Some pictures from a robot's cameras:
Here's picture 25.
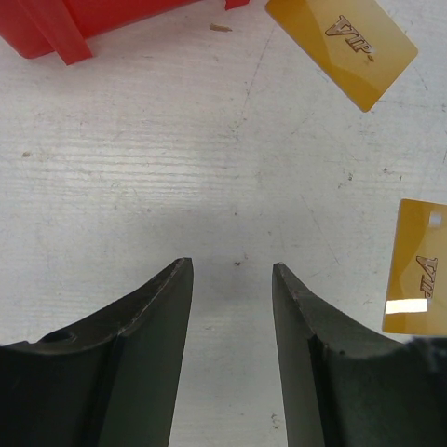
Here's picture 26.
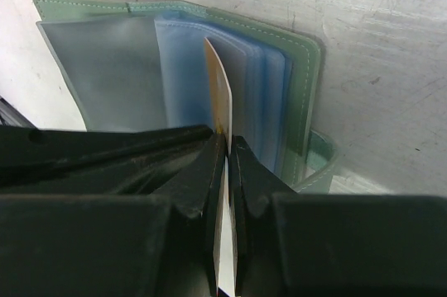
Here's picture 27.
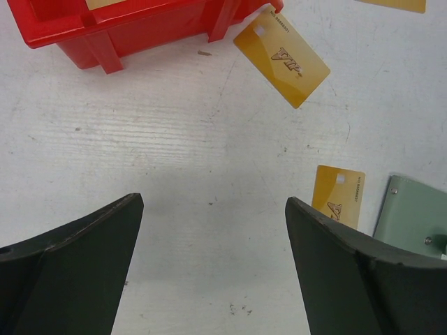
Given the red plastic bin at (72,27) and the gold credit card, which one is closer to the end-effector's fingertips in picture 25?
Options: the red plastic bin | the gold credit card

the red plastic bin

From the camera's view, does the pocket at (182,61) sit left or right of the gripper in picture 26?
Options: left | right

left

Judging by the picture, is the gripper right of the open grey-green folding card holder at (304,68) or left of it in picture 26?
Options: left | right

left

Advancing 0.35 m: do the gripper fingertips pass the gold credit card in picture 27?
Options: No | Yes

Yes

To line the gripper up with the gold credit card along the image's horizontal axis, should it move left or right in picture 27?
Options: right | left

right

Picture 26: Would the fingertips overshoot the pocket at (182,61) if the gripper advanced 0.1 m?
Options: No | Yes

Yes

